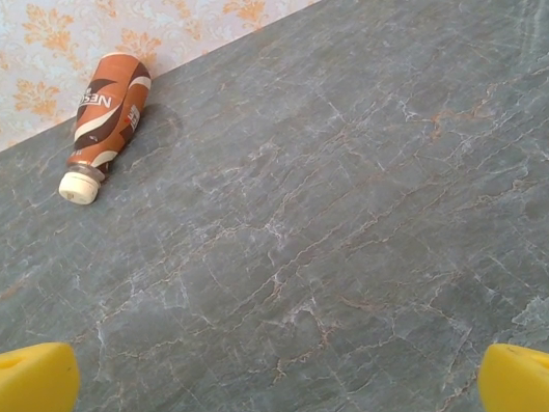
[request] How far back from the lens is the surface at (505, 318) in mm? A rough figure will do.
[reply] 209 mm
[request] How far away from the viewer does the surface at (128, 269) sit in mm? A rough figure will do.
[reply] 323 mm
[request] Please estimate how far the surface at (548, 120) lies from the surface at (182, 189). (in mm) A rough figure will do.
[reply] 285 mm
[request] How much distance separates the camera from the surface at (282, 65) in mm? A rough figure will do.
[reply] 425 mm
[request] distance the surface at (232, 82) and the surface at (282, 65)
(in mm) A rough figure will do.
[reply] 57 mm
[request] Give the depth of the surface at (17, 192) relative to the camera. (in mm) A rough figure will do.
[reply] 453 mm
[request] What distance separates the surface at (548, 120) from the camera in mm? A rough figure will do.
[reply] 273 mm
